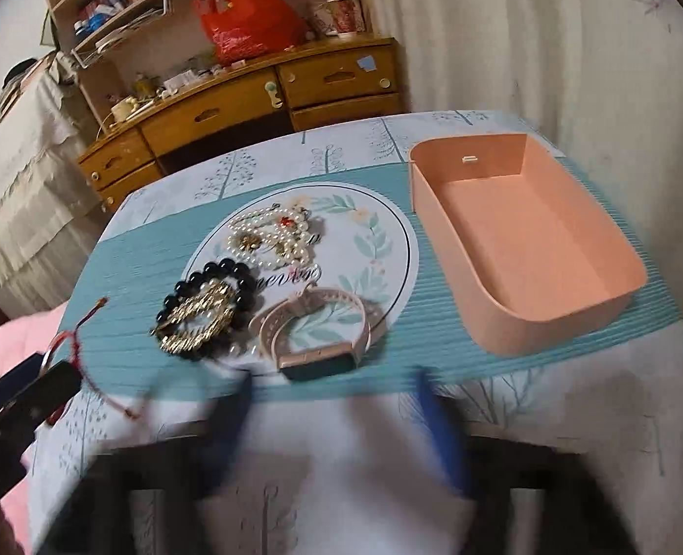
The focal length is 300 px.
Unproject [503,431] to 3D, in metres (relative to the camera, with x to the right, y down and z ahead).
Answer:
(0.099, 0.091, 0.143)

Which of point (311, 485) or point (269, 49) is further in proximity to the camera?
point (269, 49)

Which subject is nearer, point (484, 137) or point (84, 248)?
point (484, 137)

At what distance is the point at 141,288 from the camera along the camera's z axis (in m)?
0.27

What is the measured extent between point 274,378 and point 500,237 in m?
0.22

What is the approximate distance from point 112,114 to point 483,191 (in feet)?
6.30

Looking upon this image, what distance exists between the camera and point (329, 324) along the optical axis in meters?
0.21

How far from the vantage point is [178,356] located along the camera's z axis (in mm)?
209

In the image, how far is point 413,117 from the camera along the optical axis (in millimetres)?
417

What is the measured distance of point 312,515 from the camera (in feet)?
0.42

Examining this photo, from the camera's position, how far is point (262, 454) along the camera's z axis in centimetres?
15.6

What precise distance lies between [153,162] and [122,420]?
4.347 ft

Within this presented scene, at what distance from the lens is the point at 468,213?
0.26 meters

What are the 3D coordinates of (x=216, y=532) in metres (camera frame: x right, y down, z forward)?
(-0.078, 0.159, 0.122)

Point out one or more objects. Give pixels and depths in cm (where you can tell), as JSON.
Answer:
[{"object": "empty peach tray", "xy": [518, 236], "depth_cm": 23.5}, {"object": "round leaf-print mat", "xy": [371, 236], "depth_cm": 25.8}, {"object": "pink watch", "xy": [317, 339]}, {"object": "gold comb", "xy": [198, 322], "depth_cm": 22.2}, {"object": "black bead bracelet", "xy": [205, 275]}]

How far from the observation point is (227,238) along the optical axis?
290 millimetres

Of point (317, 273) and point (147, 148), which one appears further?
point (147, 148)

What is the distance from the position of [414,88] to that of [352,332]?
3.173 feet
